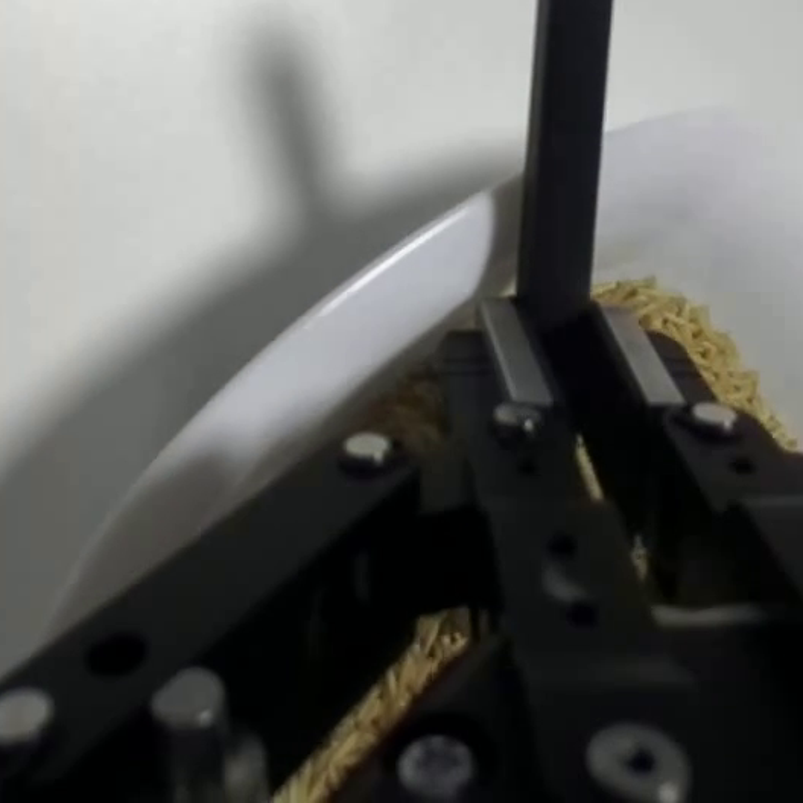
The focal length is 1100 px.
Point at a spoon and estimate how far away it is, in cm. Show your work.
Position in the image: (568, 102)
Edges: (528, 131), (603, 136)
Apparent size = √((603 − 528)² + (136 − 131)²) = 75 px
Physical size ≈ 1.1 cm
Depth = focal length × physical size ÷ apparent size = 1100 × 1.1 ÷ 75 = 16.1 cm
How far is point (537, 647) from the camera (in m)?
0.086
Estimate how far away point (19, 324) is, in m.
0.172
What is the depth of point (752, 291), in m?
0.222
